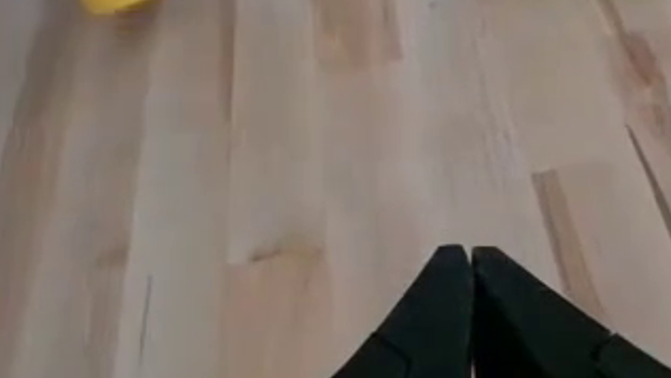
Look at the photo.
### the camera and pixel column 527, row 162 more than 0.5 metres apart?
no

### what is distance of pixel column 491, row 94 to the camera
roughly 0.305 metres

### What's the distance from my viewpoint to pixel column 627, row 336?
roughly 0.233 metres

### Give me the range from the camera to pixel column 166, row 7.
roughly 0.405 metres

